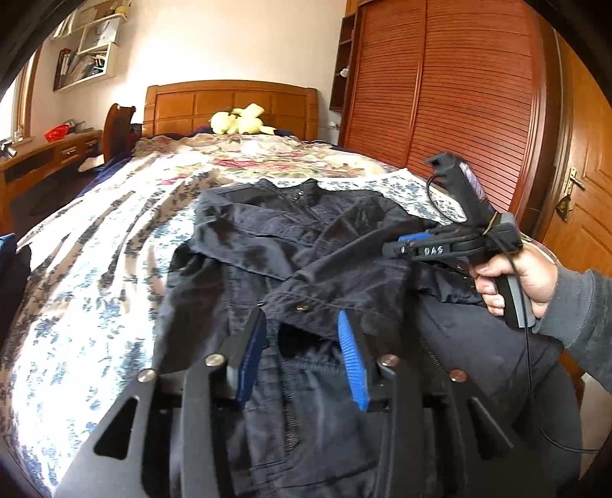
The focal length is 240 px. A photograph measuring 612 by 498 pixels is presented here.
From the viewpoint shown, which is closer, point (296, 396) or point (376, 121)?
point (296, 396)

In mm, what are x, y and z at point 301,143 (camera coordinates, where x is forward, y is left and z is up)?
(1601, 20, 820)

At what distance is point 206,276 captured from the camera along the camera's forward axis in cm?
26.5

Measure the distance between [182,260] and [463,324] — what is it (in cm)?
36.3

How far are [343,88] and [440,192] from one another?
155.9cm

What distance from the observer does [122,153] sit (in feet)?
3.056

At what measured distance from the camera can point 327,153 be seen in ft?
4.231

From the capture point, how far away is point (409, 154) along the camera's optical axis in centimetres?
112.2

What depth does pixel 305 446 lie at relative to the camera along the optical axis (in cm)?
10.9

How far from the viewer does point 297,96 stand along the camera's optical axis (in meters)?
1.676

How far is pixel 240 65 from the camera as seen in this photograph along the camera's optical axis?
140.0 centimetres

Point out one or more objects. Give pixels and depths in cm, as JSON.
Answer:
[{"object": "sleeve cuff", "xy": [306, 310], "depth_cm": 17.5}, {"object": "yellow plush toy", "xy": [239, 120], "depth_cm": 144.7}]

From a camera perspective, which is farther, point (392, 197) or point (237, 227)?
point (392, 197)

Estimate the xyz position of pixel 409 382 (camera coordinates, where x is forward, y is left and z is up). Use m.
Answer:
(0.063, -0.034, -0.042)

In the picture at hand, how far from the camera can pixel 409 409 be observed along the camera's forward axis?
0.171ft

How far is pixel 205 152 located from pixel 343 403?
1.301 meters

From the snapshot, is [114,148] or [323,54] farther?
[323,54]

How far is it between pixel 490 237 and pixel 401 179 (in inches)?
29.15
